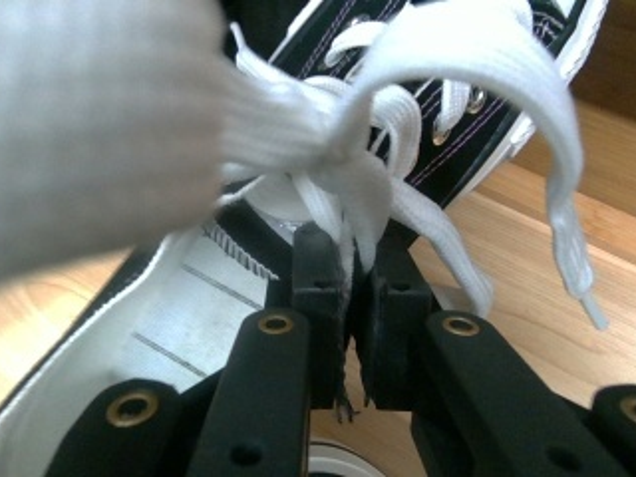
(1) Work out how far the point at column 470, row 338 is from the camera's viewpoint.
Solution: 7 centimetres
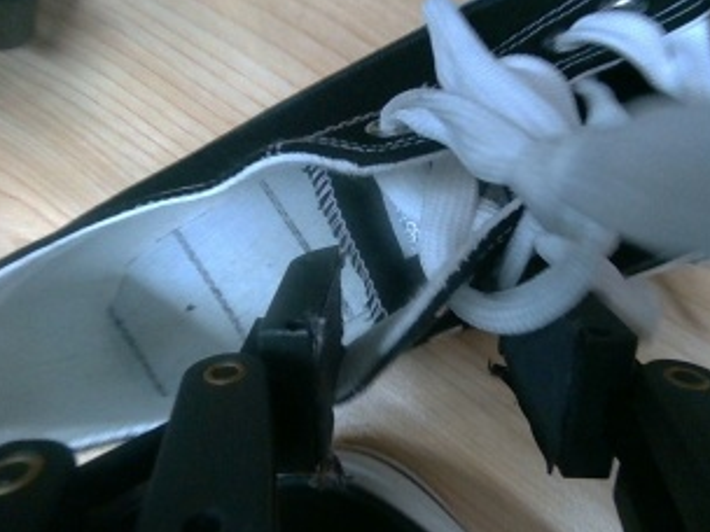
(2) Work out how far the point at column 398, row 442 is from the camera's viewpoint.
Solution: 15 centimetres
